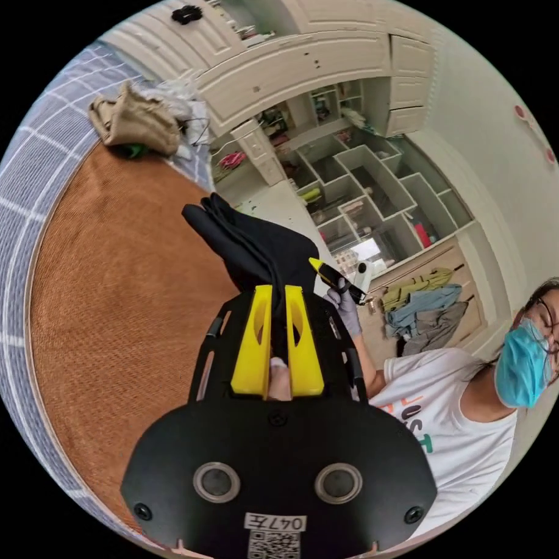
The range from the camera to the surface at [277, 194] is 278cm.
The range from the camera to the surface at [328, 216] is 310cm.
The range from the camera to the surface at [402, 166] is 260cm.
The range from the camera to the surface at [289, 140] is 272cm.
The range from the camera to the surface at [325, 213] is 313cm.
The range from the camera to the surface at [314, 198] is 291cm.
